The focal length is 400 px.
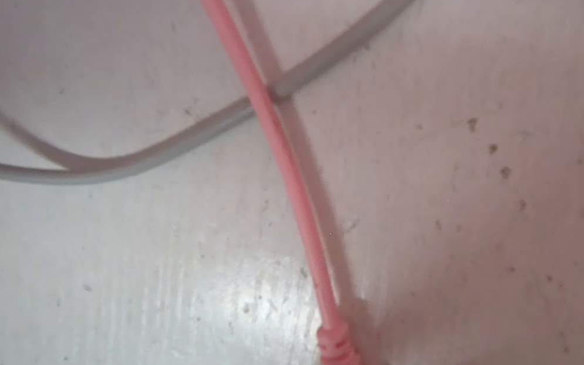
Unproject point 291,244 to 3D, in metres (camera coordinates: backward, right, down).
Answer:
(-0.097, 0.001, 0.014)

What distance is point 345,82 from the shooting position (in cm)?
8.5

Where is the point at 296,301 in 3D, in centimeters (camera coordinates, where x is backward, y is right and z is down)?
(-9.9, 0.2, 2.8)

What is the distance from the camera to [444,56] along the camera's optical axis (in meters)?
0.08

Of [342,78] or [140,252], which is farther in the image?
[140,252]

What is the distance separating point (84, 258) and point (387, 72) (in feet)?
0.32

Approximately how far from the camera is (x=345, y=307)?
0.09 m

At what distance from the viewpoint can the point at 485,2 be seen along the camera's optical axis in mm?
72

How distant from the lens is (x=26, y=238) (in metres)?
0.13

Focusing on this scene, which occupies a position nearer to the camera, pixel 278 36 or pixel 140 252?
pixel 278 36

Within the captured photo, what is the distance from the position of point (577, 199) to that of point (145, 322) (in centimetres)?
11.3

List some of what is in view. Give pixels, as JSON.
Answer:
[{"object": "pink cable", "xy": [249, 70]}, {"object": "grey cable", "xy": [371, 22]}]

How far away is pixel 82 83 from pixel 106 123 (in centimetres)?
1.1

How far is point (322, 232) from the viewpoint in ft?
0.30

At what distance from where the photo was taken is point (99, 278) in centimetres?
12.2

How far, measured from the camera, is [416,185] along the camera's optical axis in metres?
0.08

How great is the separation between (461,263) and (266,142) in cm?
5.1

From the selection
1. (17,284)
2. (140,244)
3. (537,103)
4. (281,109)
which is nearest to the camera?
(537,103)
